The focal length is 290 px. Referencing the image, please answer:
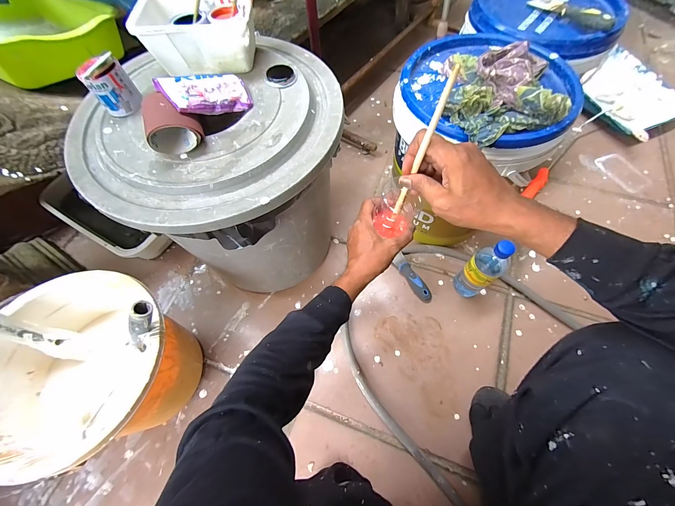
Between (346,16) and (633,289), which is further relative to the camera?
(346,16)

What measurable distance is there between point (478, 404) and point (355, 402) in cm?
25.4

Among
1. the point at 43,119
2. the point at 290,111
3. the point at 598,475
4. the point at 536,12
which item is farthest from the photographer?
the point at 536,12

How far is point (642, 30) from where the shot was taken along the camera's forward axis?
114.0 cm

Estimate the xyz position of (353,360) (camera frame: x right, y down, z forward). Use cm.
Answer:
(3.6, 24.6, 65.3)

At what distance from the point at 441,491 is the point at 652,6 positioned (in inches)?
77.27

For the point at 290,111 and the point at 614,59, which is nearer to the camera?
the point at 290,111

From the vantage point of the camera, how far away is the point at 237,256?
0.526 meters

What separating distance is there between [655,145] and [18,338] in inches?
64.09

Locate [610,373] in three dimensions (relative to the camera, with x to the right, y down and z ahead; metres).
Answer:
(0.234, 0.103, 0.244)

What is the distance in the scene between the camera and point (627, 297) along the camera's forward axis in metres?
0.250

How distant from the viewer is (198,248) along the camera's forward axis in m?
0.502

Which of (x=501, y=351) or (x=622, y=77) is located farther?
(x=622, y=77)

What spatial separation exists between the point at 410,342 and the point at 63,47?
35.37 inches

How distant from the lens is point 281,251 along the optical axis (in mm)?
554

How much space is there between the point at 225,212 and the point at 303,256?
0.277m

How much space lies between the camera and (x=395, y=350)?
662 mm

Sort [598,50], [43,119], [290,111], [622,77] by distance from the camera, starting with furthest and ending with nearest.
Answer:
1. [622,77]
2. [598,50]
3. [43,119]
4. [290,111]

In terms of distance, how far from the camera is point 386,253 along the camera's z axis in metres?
0.446

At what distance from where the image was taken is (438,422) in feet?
1.955

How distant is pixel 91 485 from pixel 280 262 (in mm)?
595

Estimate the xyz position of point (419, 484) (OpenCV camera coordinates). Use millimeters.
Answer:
(157, 445, 548)

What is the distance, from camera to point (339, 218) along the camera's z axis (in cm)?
83.4
